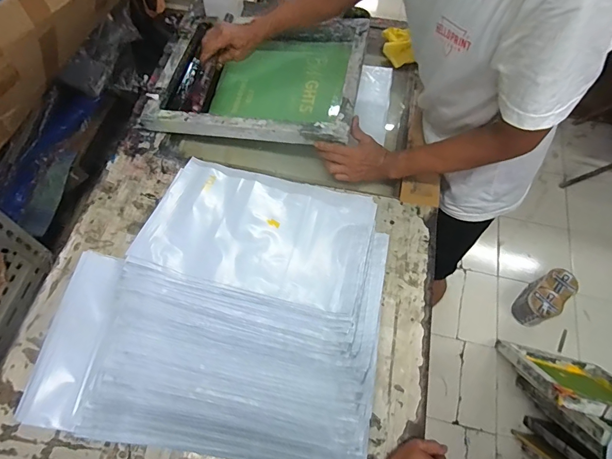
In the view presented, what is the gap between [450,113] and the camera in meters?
0.72

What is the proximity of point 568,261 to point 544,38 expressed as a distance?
4.614ft

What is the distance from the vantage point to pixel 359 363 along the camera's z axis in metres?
0.58

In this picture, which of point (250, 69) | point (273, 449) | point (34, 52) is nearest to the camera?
point (273, 449)

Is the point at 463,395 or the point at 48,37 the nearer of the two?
the point at 48,37

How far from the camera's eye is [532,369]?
1148 millimetres

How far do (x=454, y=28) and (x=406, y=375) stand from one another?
0.54 m

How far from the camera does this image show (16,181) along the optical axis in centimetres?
90.0

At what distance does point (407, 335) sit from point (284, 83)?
1.988 ft

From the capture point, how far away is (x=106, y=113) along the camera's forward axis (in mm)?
1060

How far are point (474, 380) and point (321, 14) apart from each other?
1.26 metres

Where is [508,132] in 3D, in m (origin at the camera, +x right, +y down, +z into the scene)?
(0.313, -0.150, 0.611)

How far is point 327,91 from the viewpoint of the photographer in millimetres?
873

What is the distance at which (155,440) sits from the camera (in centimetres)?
55.8

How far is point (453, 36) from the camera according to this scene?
56.5 cm

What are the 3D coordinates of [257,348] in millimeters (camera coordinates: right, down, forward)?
(-78, 191, 601)

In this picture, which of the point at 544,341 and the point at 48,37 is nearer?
the point at 48,37

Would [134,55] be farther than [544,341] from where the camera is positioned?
No

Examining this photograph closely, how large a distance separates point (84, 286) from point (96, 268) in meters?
0.04

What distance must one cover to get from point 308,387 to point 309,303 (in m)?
0.13

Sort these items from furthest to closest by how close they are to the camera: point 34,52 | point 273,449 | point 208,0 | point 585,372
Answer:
point 585,372 > point 208,0 > point 34,52 > point 273,449

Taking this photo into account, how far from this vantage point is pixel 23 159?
0.92 m

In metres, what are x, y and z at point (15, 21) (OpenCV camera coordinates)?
(-0.463, -0.331, 0.605)
